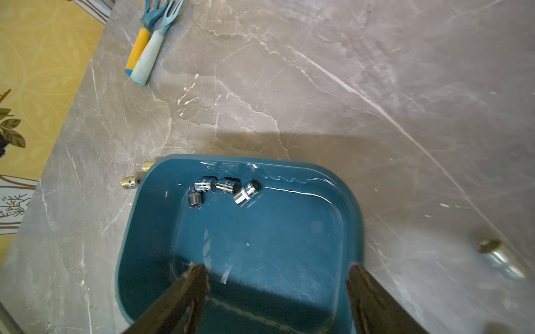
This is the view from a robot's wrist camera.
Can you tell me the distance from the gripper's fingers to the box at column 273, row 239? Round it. 0.13 m
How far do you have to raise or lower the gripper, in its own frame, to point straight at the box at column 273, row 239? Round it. down by 0.08 m
